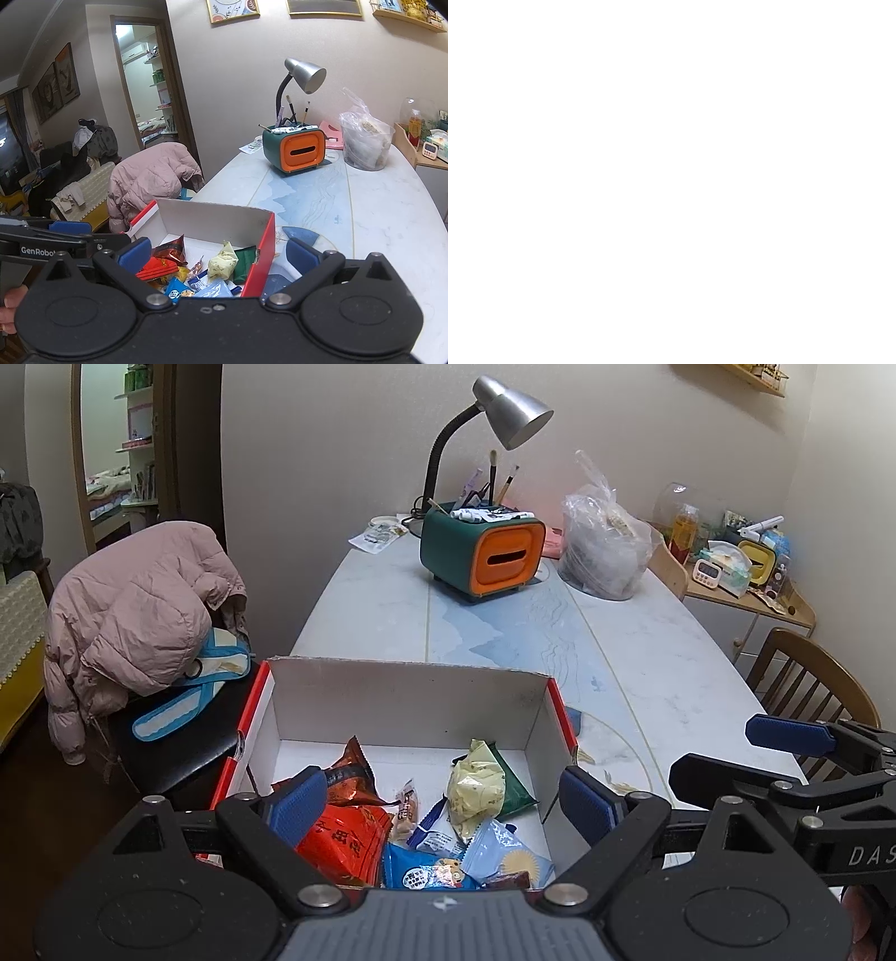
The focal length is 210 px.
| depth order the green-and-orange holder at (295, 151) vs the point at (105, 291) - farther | the green-and-orange holder at (295, 151) |
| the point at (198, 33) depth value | 98.1 cm |
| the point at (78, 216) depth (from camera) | 147.2 cm |
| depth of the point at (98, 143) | 170.2 cm |
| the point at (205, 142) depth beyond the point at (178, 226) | 89.7 cm |
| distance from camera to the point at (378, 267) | 7.0 cm |
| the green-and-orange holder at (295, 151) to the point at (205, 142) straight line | 85.0 cm |
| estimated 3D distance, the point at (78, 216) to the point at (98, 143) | 70.7 cm |
